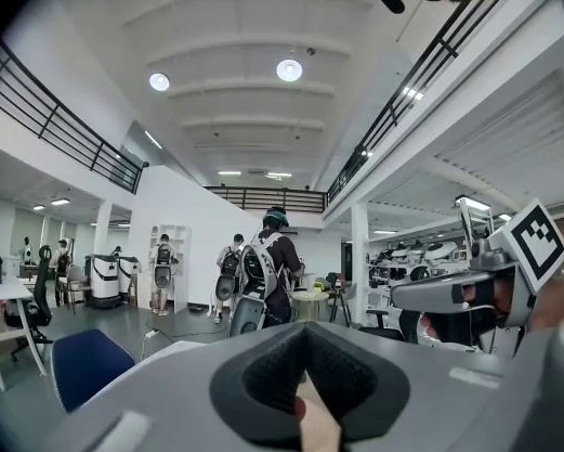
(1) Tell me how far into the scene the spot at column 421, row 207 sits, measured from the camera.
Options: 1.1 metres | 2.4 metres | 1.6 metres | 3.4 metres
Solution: 3.4 metres
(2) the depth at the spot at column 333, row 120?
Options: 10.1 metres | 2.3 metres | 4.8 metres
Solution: 4.8 metres
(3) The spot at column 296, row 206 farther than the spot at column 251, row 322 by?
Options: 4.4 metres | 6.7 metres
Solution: 4.4 metres
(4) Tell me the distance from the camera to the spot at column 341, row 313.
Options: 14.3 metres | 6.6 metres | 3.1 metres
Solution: 3.1 metres
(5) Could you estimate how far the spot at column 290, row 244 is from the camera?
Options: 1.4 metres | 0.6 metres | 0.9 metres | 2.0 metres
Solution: 1.4 metres
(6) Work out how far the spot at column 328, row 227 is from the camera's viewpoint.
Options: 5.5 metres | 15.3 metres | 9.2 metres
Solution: 5.5 metres
